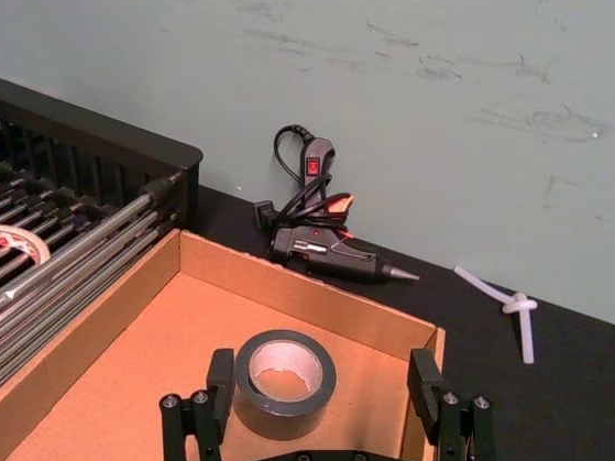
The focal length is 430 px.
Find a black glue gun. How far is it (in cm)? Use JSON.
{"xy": [308, 228], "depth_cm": 35.1}
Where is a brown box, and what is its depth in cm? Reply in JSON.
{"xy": [74, 423], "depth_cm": 23.2}
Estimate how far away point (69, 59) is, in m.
0.424
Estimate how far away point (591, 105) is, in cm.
28.8
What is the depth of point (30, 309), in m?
0.209
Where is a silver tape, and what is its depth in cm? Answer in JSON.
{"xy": [276, 415], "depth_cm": 22.7}
